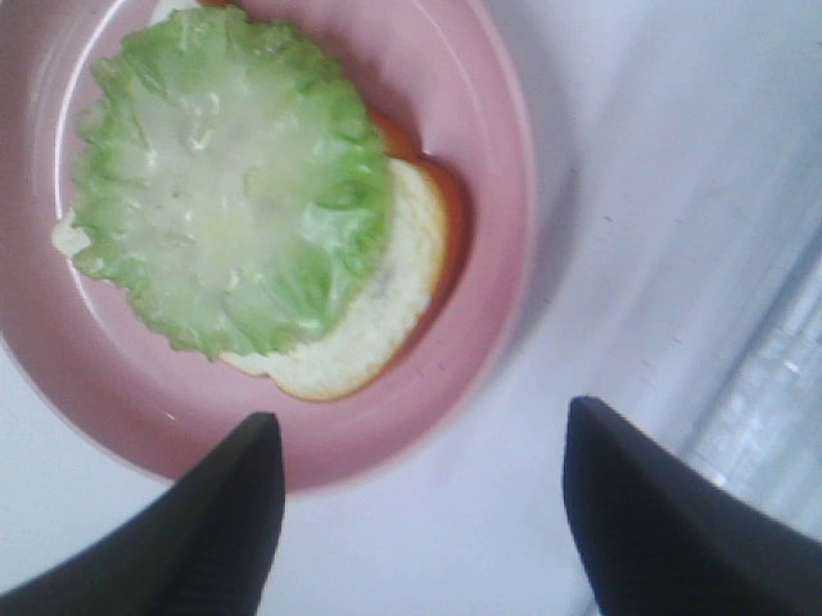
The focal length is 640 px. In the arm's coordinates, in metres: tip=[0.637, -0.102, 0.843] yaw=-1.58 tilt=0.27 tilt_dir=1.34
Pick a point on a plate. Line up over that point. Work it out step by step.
Plate: at (429, 60)
Where the gripper would land: (481, 295)
Offset right in the picture ≈ -0.021 m
Offset up in the picture ≈ 0.072 m
Picture right, in the arm's axes = (cos(yaw), sin(yaw)) = (cos(-1.58), sin(-1.58)) = (-0.009, -1.000)
Picture up, in the arm's axes = (-sin(yaw), cos(yaw)) = (1.000, -0.009)
Move = offset right × picture right + offset up × picture up = -0.021 × (-0.009, -1.000) + 0.072 × (1.000, -0.009) = (0.072, 0.020) m
Target = tip + move = (0.637, -0.102) + (0.072, 0.020) = (0.709, -0.082) m
Distance to move = √(0.072² + 0.020²) = 0.075 m
Lined up to begin with (within 0.02 m)? 0.075 ≥ 0.02, so no
